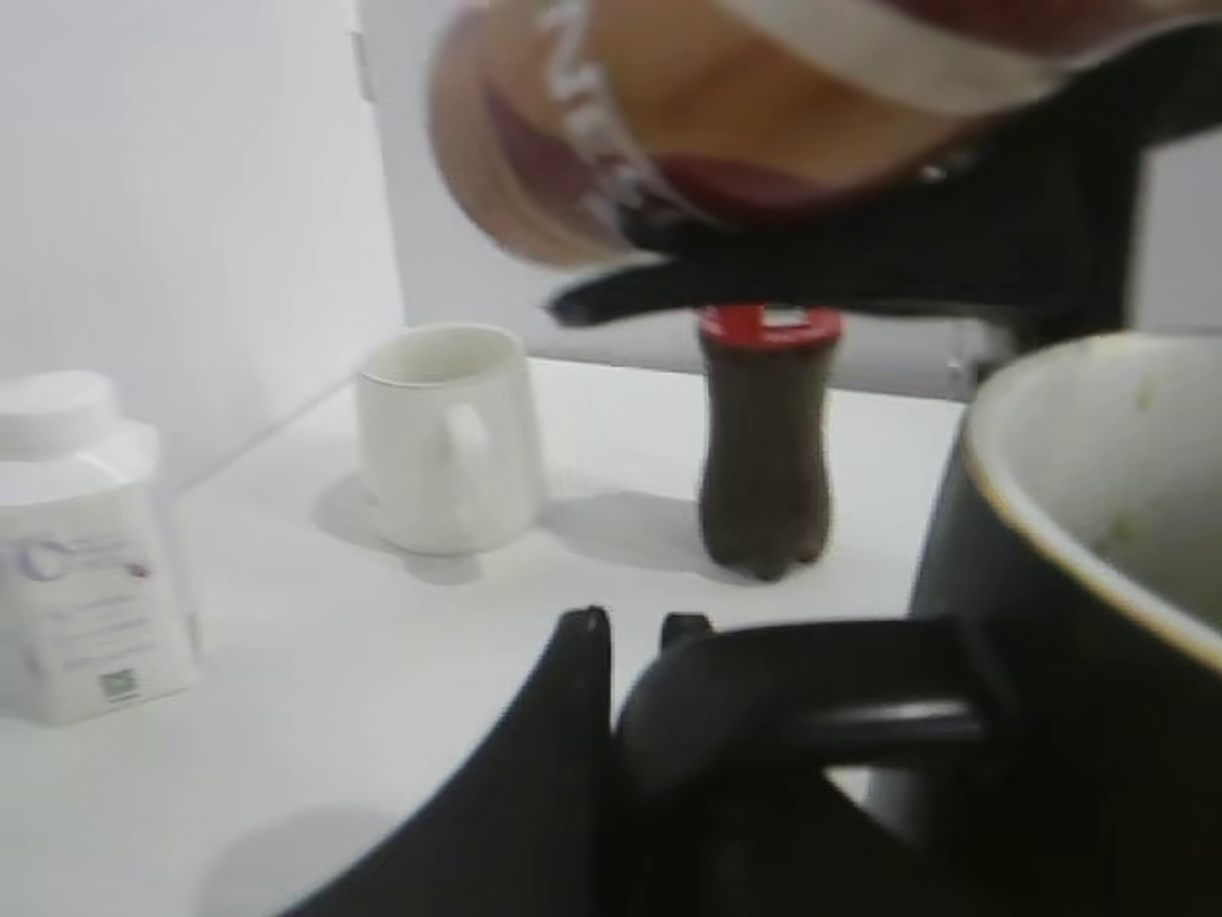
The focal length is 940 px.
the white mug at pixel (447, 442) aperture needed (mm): 84
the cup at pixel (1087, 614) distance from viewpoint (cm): 6
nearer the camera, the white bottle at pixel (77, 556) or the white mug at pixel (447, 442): white bottle
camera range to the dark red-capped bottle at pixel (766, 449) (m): 0.41
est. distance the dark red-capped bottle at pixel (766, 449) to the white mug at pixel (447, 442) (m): 0.14
